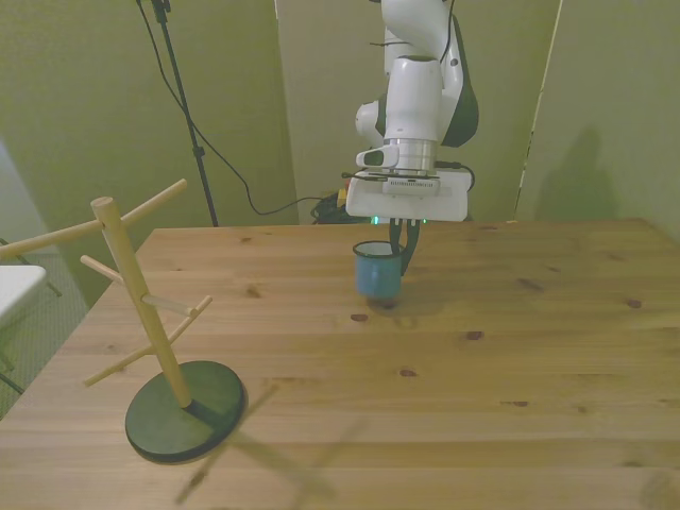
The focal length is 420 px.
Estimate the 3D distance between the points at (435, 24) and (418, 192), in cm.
32.4
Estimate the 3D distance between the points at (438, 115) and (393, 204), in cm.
15.2
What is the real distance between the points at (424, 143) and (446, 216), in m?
0.12
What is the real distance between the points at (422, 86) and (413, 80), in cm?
1.6
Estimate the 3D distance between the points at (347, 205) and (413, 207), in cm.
10.7
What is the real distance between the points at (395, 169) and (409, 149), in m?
0.04
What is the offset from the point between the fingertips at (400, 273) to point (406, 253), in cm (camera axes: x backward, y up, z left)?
1.8, 3.5, -0.8
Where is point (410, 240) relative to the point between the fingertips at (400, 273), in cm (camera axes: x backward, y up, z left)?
2.3, 5.6, -1.4
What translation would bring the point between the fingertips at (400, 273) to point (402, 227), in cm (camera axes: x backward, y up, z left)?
2.6, 7.7, 0.0
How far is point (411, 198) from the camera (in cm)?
67.4
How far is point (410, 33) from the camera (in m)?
0.78
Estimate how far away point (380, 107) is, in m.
0.69
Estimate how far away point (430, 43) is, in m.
0.78
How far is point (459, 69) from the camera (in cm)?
73.8
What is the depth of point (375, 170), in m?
0.66
